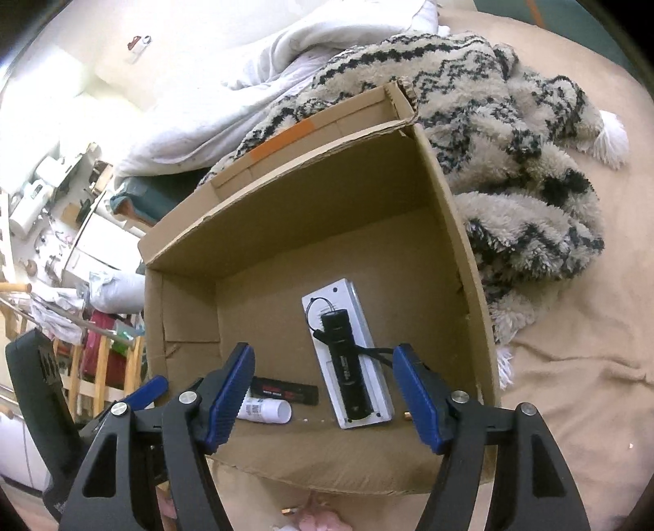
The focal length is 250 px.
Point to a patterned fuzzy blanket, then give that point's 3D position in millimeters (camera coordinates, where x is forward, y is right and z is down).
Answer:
[511, 143], at (131, 143, -108)

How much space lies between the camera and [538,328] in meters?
0.143

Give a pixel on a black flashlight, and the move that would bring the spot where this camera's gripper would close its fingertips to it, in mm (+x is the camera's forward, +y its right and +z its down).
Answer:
(347, 364), offset (47, 15, 22)

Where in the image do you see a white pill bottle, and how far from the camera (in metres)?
[264,411], 0.218 metres

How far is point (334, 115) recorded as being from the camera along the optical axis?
0.257 meters

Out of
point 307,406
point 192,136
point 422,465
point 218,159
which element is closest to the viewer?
point 422,465

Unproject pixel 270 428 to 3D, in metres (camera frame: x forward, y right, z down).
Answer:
(0.213, -0.053, 0.142)

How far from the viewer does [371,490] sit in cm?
9.4

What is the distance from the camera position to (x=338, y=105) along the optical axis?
24.9cm

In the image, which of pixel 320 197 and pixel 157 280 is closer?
pixel 320 197

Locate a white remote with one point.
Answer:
(367,371)

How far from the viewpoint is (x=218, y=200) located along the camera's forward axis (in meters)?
0.356

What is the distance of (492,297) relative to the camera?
6.24 inches

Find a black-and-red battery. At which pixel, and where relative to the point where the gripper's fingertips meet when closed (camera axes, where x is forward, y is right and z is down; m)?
(286, 393), offset (0.096, -0.039, 0.070)

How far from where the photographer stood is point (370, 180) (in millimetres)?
157

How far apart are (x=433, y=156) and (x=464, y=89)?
0.191m

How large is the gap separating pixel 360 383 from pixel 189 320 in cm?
20.6

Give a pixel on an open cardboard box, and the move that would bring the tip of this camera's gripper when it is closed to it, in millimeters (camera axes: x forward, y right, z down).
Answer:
(286, 196), offset (35, -28, -96)

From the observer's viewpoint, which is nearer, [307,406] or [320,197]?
[320,197]

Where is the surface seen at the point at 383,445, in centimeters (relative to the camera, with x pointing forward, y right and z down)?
(14.3, 4.0, 11.1)

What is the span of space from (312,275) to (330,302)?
0.046 m

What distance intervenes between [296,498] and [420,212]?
297 mm

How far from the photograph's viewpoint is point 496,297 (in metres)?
0.157
